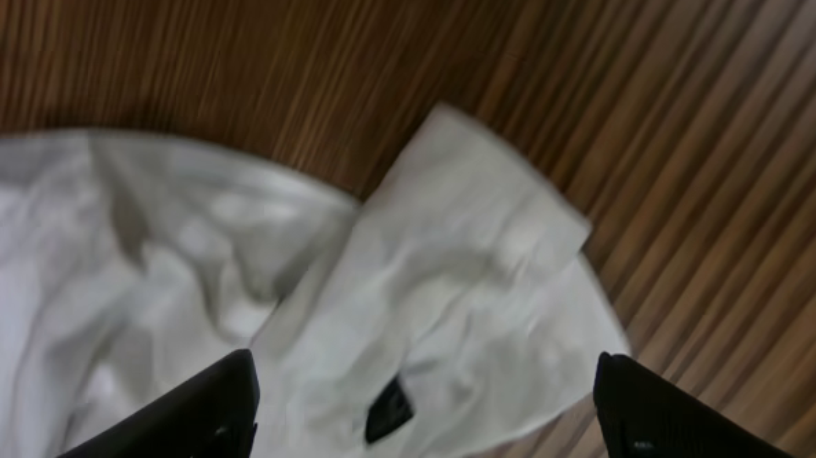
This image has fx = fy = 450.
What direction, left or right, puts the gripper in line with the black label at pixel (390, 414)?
left
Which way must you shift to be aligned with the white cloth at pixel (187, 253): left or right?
left
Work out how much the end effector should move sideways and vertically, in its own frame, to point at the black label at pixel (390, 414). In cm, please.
1.2cm left, 3.0cm down
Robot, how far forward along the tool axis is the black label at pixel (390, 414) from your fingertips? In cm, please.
approximately 1.5cm
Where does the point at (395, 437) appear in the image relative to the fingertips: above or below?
below
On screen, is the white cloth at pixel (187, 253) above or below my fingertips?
above
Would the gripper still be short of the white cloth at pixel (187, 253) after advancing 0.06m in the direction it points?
nope
